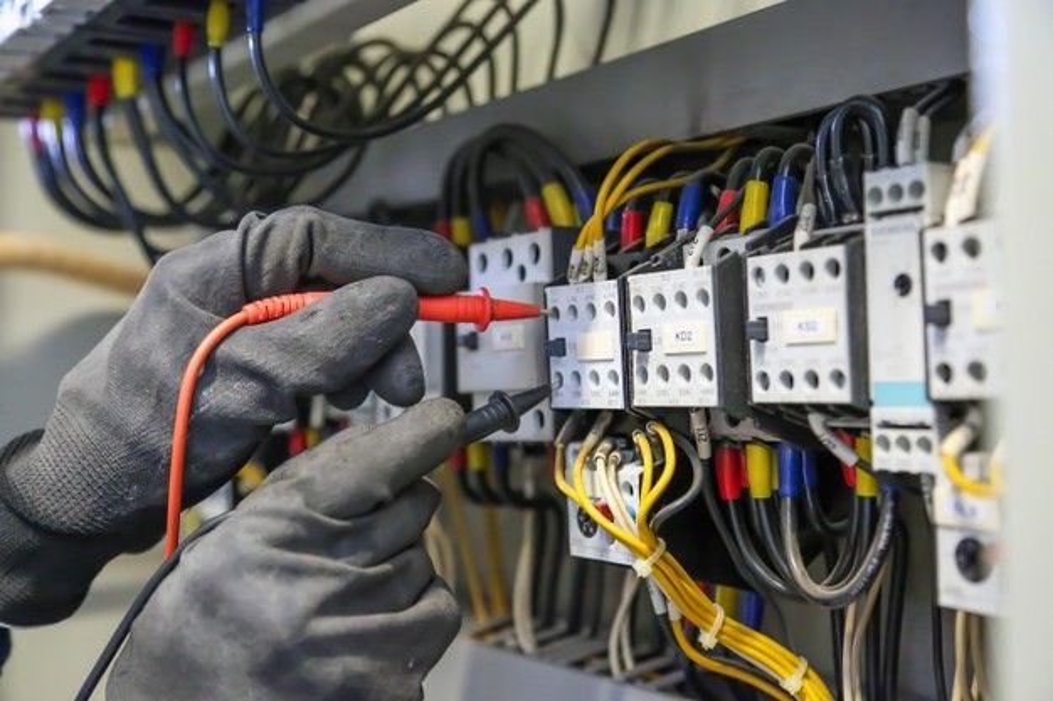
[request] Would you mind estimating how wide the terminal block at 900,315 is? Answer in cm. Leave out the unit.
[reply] 1.8
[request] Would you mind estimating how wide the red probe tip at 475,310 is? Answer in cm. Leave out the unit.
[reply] 1.4
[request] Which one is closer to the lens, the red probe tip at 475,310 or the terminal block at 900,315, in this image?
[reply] terminal block
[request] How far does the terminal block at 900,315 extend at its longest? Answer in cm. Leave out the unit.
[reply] 9.6
